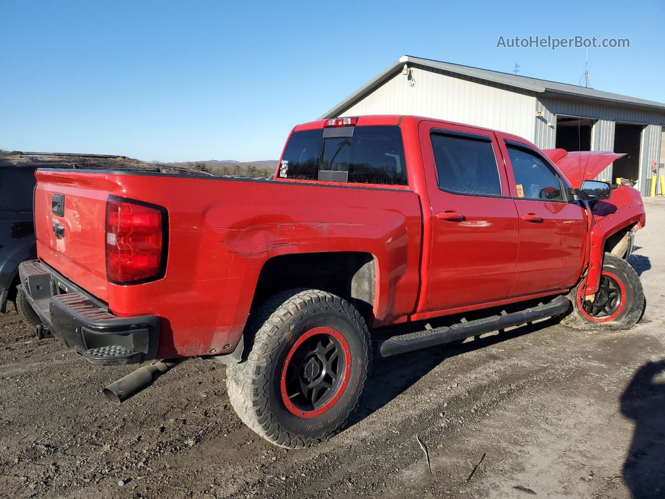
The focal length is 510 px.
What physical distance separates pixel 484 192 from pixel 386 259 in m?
1.31

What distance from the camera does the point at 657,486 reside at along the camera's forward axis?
8.96 ft

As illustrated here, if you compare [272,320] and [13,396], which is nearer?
[272,320]

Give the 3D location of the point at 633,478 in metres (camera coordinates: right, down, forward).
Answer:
(1.66, 1.26, 2.83)

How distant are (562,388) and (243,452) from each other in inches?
101

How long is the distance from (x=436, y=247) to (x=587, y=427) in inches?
60.9

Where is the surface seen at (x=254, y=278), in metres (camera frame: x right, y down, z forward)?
(-0.42, 0.16, 2.80)

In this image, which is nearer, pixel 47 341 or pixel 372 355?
pixel 372 355

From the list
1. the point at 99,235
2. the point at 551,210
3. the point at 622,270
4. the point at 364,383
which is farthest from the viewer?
the point at 622,270

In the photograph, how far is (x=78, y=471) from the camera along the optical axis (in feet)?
9.16

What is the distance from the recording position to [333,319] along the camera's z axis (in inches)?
120

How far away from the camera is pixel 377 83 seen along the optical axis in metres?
20.3

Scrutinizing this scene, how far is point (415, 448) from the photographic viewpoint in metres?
3.12

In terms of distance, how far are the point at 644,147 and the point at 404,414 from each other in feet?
76.7

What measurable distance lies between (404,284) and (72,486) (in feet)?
7.47

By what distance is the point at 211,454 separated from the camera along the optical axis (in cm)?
300

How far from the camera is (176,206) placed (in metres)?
2.51

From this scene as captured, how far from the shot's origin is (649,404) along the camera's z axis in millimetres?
3762

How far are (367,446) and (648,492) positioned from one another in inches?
59.4

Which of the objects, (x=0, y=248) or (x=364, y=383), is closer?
(x=364, y=383)

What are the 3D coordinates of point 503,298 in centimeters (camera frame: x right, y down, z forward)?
(148, 42, 445)

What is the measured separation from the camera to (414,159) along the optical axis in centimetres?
373

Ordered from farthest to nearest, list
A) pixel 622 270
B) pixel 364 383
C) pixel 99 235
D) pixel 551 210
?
pixel 622 270 > pixel 551 210 > pixel 364 383 > pixel 99 235
